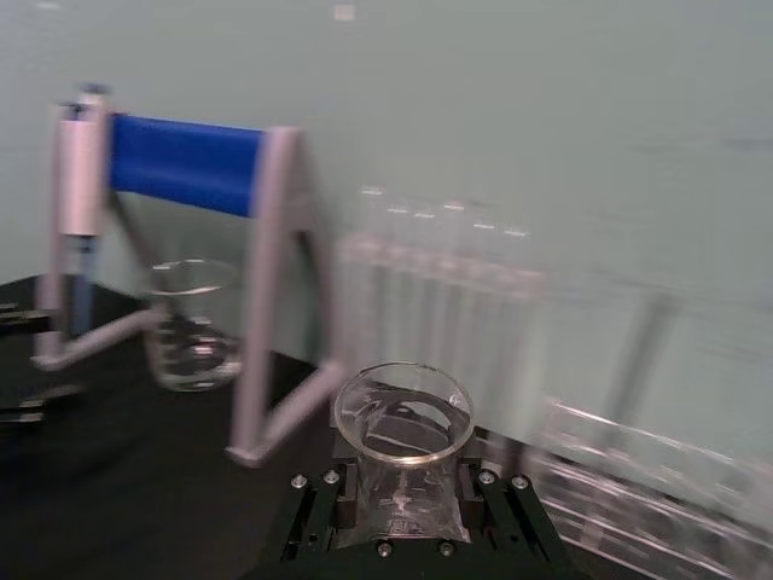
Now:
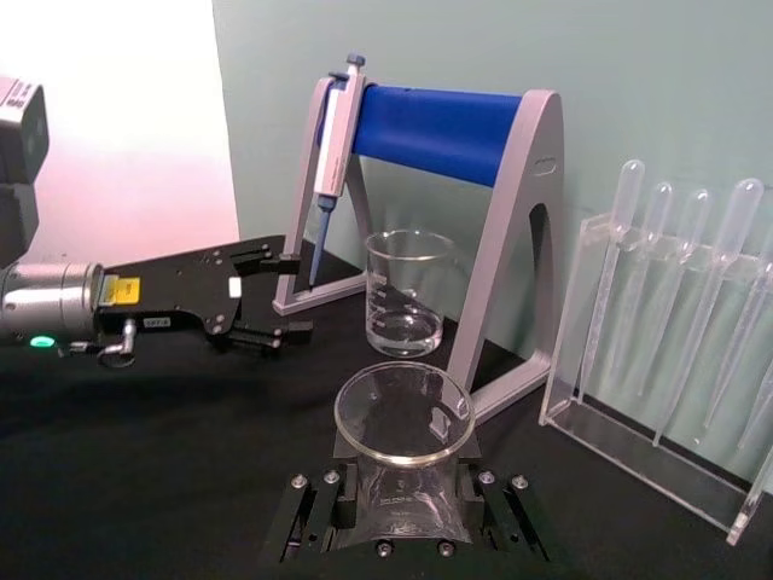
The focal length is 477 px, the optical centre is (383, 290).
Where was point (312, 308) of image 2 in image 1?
[91, 357]
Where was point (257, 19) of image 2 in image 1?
out of view
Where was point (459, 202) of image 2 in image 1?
[236, 226]
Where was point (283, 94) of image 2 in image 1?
[14, 114]
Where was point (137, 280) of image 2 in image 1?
out of view
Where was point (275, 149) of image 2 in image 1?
[16, 177]
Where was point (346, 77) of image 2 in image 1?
[83, 107]
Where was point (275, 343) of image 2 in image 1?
[32, 417]
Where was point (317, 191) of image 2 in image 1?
[69, 232]
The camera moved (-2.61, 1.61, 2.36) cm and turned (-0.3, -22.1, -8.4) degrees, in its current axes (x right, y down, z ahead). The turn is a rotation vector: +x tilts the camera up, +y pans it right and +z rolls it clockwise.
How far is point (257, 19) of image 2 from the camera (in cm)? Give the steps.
Same point in image 1: out of view, so can't triangulate
Estimated depth ~ 77.6 cm
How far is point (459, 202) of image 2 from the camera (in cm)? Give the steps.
Same point in image 1: (236, 226)
Lens distortion: small
Without the rotation = (236, 226) rotated by (0.3, 22.1, 8.4) degrees = (434, 219)
Shift in x = 434 - 459 = -25 px
Pixels from centre = 434 - 383 = 51 px
Depth = (focal length * move right - pixels from centre * move ahead) / shift = (477 * (-2.61) - 51 * 2.36) / (-25) = (-1244.97 - 120.36) / (-25) = -1365.33 / (-25) = 54.6 cm
